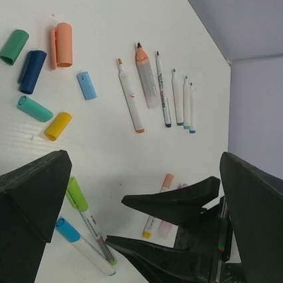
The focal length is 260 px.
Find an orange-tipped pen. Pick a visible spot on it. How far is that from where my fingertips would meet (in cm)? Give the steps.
Where the fingertips would meet: pixel (144, 156), depth ≈ 15.0 cm
Orange-tipped pen: pixel (130, 99), depth ≈ 36.4 cm
Forward = object depth − fingertip depth = 36.4 − 15.0 = 21.4 cm
Right of the fingertips ≈ -2.5 cm
Down from the fingertips ≈ -5.6 cm
Total distance = √(forward² + right² + down²) = √(21.4² + (-2.5)² + (-5.6)²) = 22.3 cm
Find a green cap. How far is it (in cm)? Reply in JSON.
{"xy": [77, 193], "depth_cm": 27.4}
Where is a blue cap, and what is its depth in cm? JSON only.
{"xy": [67, 229], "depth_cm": 26.3}
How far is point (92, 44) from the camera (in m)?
0.308
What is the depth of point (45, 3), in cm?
25.0
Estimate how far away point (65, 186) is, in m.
0.144
